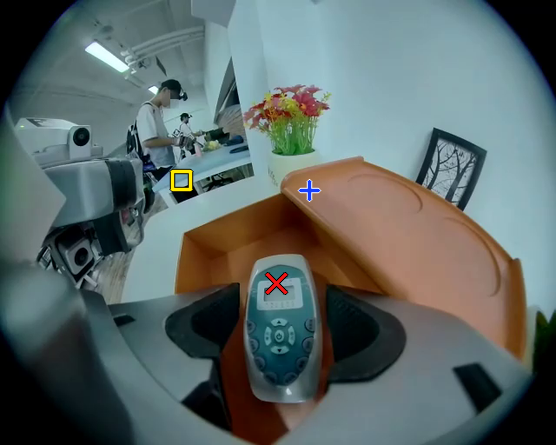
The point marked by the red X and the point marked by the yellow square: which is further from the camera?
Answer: the point marked by the yellow square
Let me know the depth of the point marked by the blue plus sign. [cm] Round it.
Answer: 13 cm
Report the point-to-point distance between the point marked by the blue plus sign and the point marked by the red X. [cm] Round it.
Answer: 9 cm
